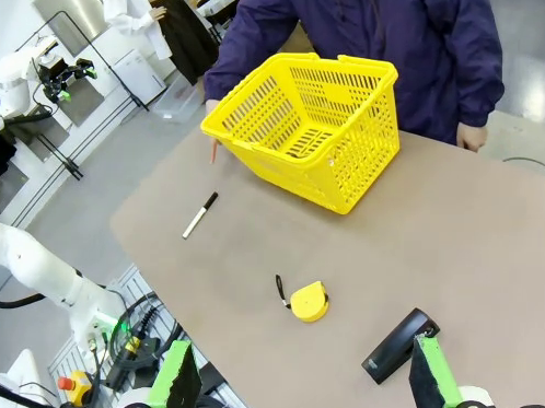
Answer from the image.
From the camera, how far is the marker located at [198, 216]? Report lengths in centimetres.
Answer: 107.8 cm
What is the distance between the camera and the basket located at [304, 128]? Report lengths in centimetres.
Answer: 96.5 cm
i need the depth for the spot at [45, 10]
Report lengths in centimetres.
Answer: 315.5 cm
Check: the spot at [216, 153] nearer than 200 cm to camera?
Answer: yes
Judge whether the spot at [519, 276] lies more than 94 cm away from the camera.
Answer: no
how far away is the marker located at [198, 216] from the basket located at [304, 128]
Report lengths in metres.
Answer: 0.372 m
